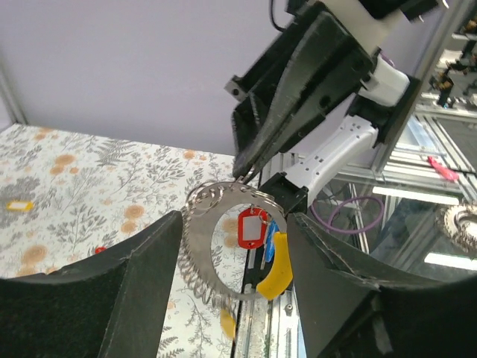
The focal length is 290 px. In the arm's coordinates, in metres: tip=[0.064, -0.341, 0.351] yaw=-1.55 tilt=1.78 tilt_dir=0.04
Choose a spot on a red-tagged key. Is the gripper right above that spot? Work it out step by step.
Red-tagged key: pixel (252, 227)
Going straight down, the gripper lands: below the picture
Error right in the picture ≈ 0.017 m
Error up in the picture ≈ 0.039 m
Picture right, in the arm's axes = (cos(yaw), sin(yaw)) = (cos(-1.55), sin(-1.55)) = (0.021, -1.000)
Picture up, in the arm's axes = (-sin(yaw), cos(yaw)) = (1.000, 0.021)
Move = error right * picture right + error up * picture up = 0.017 * (0.021, -1.000) + 0.039 * (1.000, 0.021) = (0.039, -0.016) m
New position = tip + move = (0.064, -0.341) + (0.039, -0.016) = (0.103, -0.357) m
Distance to move = sqrt(0.039^2 + (-0.016)^2) = 0.042 m
Lined up (within 0.02 m)? 0.042 >= 0.02, so no
